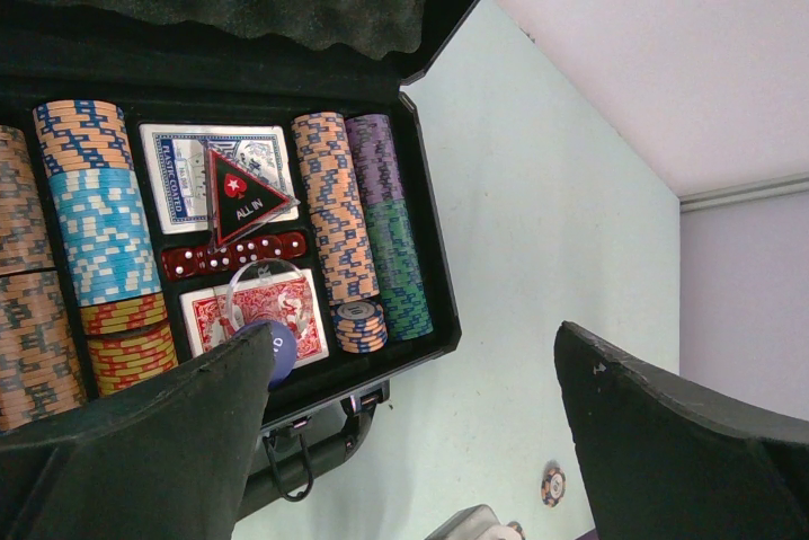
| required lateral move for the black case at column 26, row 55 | left |
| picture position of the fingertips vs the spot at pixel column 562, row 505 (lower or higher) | higher |
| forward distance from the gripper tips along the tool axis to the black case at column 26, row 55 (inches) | 5.4 |
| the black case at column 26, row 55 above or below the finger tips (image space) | above |
